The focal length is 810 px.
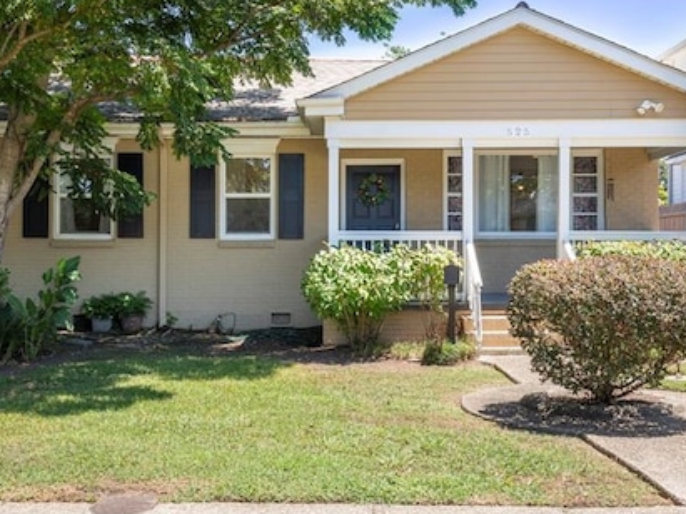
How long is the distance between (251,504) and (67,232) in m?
10.0

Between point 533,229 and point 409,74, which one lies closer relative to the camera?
point 409,74

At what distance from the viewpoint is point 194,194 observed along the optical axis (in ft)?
45.1

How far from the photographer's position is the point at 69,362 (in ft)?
33.7

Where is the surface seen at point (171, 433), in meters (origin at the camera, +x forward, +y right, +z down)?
(6.53, -1.38, 1.41)

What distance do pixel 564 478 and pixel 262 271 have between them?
29.1 ft

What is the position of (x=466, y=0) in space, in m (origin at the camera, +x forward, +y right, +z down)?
(13.42, 2.05, -4.25)

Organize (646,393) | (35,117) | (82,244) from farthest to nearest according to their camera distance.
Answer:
(82,244) → (35,117) → (646,393)

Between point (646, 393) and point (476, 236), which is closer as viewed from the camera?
point (646, 393)

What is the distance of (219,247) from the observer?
13.7 m

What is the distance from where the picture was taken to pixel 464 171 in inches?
478

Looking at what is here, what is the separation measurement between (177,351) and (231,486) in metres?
6.64

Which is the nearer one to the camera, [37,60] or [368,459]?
[368,459]

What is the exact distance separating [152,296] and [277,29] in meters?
5.00

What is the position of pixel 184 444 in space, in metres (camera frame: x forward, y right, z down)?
(6.16, -1.20, 1.42)

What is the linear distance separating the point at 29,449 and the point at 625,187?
11.5 metres

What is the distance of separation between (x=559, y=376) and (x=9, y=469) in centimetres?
456

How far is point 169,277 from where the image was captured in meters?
13.7

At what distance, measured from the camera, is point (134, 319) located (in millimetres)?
13408

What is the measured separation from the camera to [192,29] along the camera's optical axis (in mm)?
11363

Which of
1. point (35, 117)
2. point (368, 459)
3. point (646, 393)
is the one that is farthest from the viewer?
point (35, 117)

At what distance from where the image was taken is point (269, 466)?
5.56 m

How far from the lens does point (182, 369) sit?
977cm
